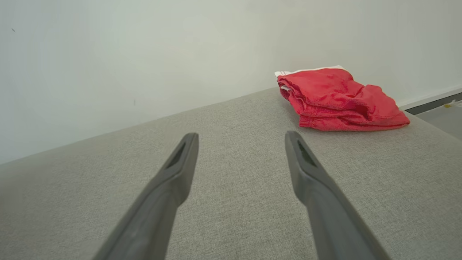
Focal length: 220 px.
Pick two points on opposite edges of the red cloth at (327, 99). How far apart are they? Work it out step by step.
True span ≈ 14.9 cm
Edges: (287, 99), (393, 100)
Apparent span = √((393 − 287)² + (100 − 99)²) = 106 px
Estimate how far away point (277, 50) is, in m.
0.622
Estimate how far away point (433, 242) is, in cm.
16.7
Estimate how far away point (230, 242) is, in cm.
19.0
